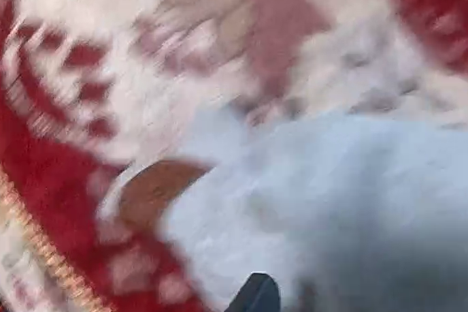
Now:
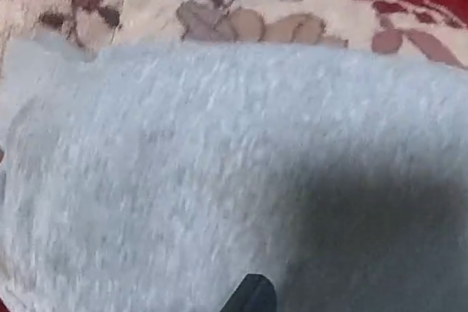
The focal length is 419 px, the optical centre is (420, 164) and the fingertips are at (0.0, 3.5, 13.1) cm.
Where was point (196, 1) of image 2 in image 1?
[366, 102]
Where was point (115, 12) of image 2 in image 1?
[300, 106]
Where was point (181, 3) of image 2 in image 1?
[354, 104]
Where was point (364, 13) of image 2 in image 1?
out of view
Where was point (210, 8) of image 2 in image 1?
[379, 110]
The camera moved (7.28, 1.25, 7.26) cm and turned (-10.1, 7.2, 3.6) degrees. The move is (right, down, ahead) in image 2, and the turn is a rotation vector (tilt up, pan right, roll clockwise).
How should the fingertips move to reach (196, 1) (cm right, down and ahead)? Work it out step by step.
Match in image 1: (366, 102)
Lens distortion: too large to triangulate
Estimated depth: about 26.4 cm
Right of the camera: about -16.8 cm
Down from the camera: about -12.2 cm
Offset = (right, down, depth) - fingertips = (-16.8, -12.2, 26.4) - (0.0, 3.5, 13.1) = (-16.8, -15.7, 13.3) cm
Between the fingers? no
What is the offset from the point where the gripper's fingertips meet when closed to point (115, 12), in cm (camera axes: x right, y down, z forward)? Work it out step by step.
Match in image 1: (300, 106)
Lens distortion: too large to triangulate
Estimated depth: about 21.8 cm
Right of the camera: about -21.0 cm
Down from the camera: about -10.5 cm
Offset = (right, down, depth) - fingertips = (-21.0, -10.5, 21.8) - (0.0, 3.5, 13.1) = (-21.0, -14.0, 8.7) cm
Between the fingers? no
